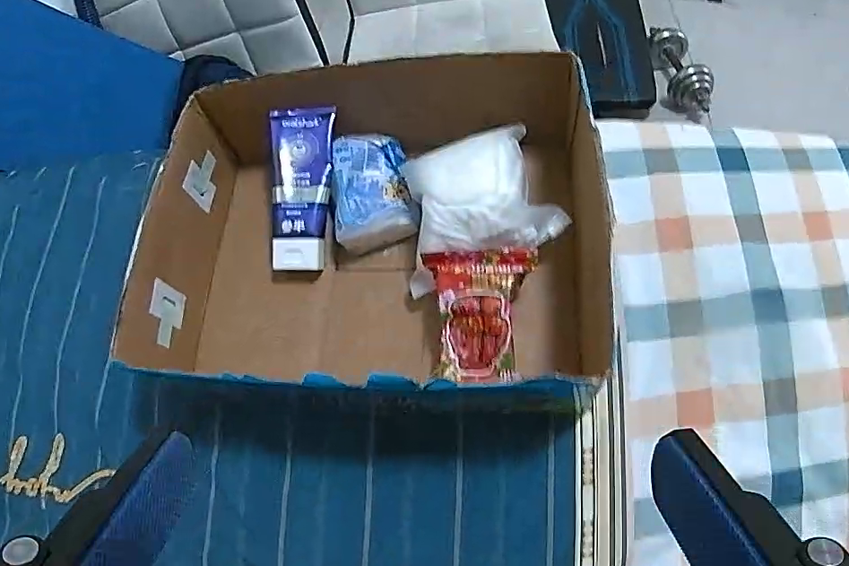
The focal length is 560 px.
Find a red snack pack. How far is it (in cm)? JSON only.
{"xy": [480, 320], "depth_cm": 44.8}
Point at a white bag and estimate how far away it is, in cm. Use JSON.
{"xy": [480, 190], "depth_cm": 47.2}
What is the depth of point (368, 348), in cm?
47.7
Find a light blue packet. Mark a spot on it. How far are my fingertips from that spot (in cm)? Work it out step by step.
Where the fingertips would meet: at (422, 430), depth ≈ 12.9 cm
Light blue packet: at (369, 195), depth ≈ 51.0 cm
Ahead = object depth − fingertip depth = 51.0 − 12.9 = 38.1 cm
Right of the fingertips ≈ -4.6 cm
Down from the fingertips ≈ -11.2 cm
Straight-line distance = √(ahead² + right² + down²) = √(38.1² + (-4.6)² + (-11.2)²) = 40.0 cm
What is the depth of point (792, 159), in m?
0.47
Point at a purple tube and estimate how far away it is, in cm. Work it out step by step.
Position in the image: (300, 190)
Opposite edges: (301, 108), (301, 274)
Apparent span = 274 − 108 = 166 px
Physical span ≈ 15.9 cm
Depth = focal length × physical span / apparent span = 560 × 15.9 / 166 = 53.6 cm
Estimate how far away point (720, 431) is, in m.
0.39
